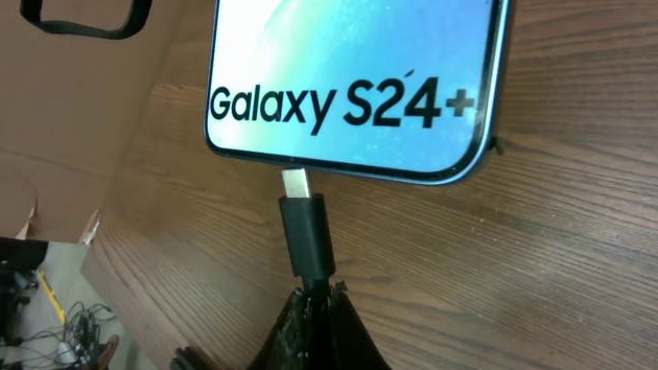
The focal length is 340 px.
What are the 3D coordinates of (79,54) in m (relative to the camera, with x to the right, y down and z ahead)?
(-0.457, -0.238, 0.614)

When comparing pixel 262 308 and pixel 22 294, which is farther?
pixel 22 294

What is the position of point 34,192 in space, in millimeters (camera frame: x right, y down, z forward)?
(-555, 15, 632)

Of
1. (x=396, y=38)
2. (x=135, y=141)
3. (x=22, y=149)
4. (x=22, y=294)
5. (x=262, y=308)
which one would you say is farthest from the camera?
(x=22, y=294)

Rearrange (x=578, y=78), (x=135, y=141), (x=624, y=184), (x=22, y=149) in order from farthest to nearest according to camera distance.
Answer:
(x=135, y=141)
(x=22, y=149)
(x=578, y=78)
(x=624, y=184)

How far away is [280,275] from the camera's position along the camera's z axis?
407mm

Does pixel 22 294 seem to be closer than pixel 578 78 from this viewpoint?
No

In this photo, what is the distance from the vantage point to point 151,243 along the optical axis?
1.899 ft

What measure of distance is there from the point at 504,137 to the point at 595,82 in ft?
0.259

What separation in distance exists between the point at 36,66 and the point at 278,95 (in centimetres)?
72.4

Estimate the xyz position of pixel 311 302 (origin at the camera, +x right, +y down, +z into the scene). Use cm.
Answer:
(-0.4, 2.8, 8.1)

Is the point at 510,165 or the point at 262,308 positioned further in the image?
the point at 262,308

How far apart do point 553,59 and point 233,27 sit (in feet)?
1.046

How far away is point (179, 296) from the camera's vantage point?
50.2 centimetres

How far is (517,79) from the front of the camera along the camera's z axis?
0.312 meters

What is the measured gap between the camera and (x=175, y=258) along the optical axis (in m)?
0.530

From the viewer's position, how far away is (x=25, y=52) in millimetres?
561

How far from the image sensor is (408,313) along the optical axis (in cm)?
31.3

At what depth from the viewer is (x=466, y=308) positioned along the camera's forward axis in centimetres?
28.7

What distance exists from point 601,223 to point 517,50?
0.171 meters

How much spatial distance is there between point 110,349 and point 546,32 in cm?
251.3

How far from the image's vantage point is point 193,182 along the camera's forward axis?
555 millimetres

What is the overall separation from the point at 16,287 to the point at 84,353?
4.679 ft
